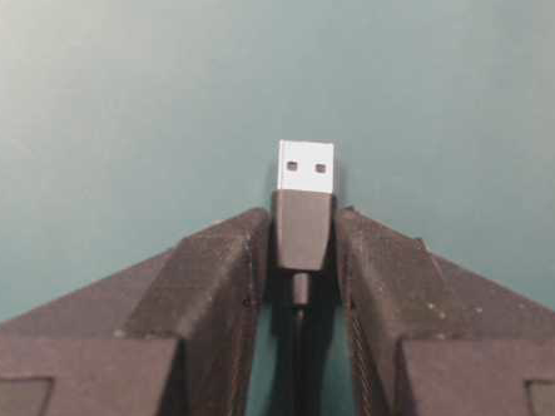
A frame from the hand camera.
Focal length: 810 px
(1) the depth at pixel [424, 95] (millimeters)?
Solution: 163 mm
(2) Depth to pixel [533, 283], please. [millimeters]
Solution: 151 mm
(3) Between pixel [73, 209] and pixel [424, 95], what's the distance (millimeters)?
Solution: 72 mm
(4) Note to self: check how much farther pixel [405, 31] is from the camera than pixel [153, 302]. [millimeters]
Solution: 69 mm
(5) I'd like the distance from the camera to pixel [73, 209]. [millimeters]
Solution: 153 mm
(6) Let me know the depth of pixel [305, 158]. [millimeters]
Solution: 168 mm
(7) How far is pixel [305, 158] from pixel [405, 31] (millimeters)?
Solution: 33 mm
(8) Depth estimate for pixel [286, 186], please. [millimeters]
Solution: 166 mm
